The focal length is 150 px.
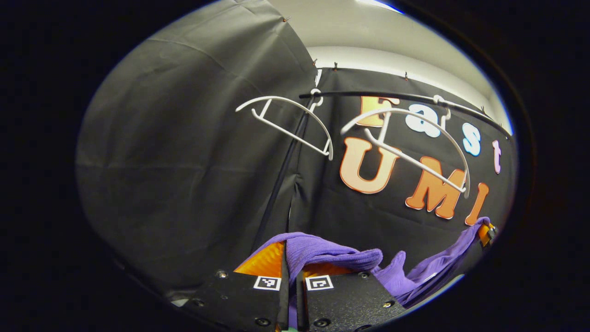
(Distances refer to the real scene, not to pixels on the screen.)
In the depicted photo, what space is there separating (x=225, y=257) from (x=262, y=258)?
721mm

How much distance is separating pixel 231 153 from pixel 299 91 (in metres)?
0.650

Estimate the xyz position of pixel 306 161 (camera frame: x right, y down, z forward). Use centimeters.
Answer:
(8.2, -5.3, 95.7)

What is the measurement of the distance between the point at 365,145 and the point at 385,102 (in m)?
0.358

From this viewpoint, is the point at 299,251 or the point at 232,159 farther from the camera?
the point at 232,159

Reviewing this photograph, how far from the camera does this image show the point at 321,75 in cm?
100.8

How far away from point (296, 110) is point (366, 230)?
0.894 m

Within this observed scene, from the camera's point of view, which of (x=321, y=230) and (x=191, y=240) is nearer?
(x=191, y=240)

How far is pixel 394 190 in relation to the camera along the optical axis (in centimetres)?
60.8

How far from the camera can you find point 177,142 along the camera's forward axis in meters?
0.312

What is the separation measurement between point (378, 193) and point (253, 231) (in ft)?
2.345

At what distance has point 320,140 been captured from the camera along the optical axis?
2.991ft

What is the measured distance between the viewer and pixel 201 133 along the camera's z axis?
1.247ft

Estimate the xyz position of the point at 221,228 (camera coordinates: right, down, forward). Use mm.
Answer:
(-313, 290, 532)

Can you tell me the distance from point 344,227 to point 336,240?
0.100m

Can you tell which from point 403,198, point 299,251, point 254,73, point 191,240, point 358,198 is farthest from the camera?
point 358,198

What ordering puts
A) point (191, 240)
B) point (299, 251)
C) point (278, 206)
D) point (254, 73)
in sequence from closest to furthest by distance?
point (299, 251), point (191, 240), point (254, 73), point (278, 206)

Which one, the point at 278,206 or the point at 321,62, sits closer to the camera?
the point at 278,206

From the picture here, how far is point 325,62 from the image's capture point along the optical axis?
1000 mm

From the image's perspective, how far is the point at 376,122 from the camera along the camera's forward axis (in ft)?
2.321

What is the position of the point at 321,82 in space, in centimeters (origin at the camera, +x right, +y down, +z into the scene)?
(22.2, -80.0, 99.6)

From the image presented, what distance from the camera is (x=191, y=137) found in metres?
0.353

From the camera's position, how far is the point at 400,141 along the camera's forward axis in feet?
2.050
